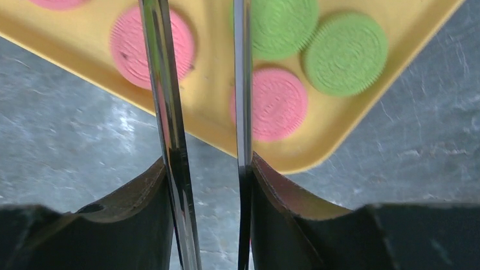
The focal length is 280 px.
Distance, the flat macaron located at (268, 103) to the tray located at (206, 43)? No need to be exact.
Around 48 mm

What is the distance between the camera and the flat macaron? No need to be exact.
Around 159 mm

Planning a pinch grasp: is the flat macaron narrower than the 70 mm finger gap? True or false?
True

